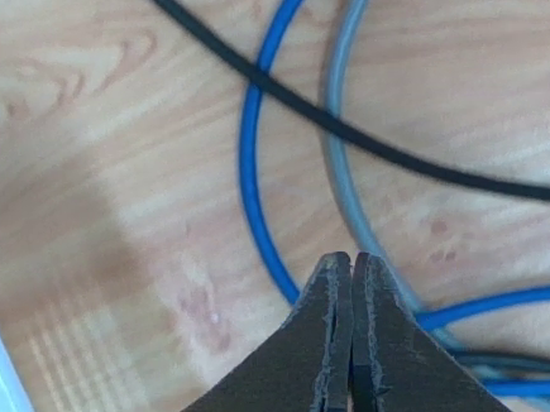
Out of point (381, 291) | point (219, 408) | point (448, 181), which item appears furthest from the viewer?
point (448, 181)

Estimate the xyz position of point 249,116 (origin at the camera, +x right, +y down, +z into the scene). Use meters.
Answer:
(-0.008, -0.032, 0.297)

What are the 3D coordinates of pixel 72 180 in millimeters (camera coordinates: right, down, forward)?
(-71, -10, 302)

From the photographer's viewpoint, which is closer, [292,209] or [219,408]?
[219,408]

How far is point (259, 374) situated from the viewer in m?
0.092

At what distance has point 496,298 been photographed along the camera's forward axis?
0.287m

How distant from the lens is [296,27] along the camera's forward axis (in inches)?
11.78

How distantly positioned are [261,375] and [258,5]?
22.7 cm

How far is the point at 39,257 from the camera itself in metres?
0.303

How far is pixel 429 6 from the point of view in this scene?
298 millimetres

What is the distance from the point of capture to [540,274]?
0.299 meters

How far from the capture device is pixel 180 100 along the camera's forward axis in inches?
11.83

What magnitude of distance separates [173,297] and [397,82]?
0.113 meters

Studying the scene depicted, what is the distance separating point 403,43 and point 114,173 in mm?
115

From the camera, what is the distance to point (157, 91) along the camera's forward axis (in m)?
0.301

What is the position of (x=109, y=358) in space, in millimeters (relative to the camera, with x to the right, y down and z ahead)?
(-58, 54, 303)

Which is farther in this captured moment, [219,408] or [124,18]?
[124,18]

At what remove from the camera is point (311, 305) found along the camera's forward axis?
116 mm

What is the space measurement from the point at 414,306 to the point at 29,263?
0.455ft

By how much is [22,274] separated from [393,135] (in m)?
0.142

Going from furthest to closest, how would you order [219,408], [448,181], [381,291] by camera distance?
1. [448,181]
2. [381,291]
3. [219,408]

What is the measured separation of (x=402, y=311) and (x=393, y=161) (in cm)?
17.8
